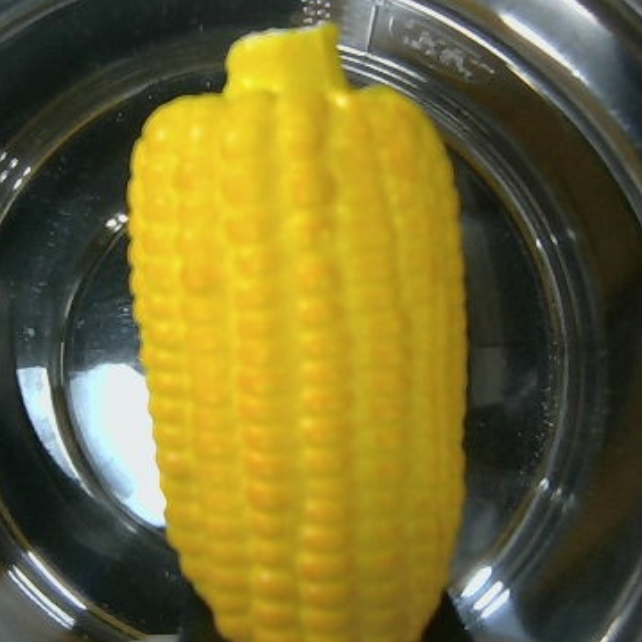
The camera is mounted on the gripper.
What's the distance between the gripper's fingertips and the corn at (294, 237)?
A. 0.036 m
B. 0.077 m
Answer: B
